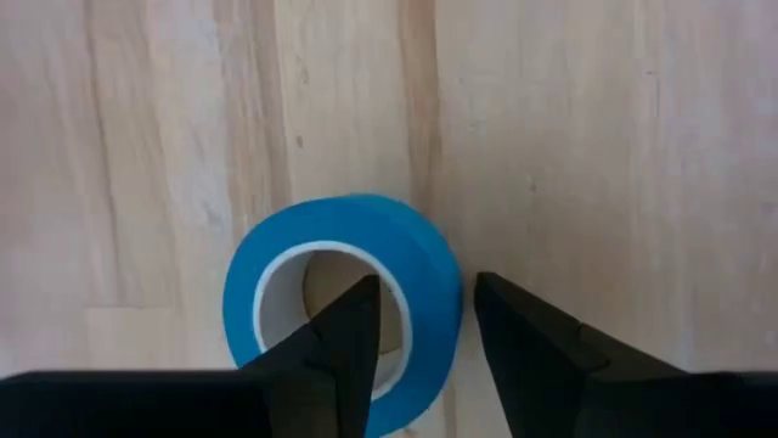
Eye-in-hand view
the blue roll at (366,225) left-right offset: left 1.6 centimetres
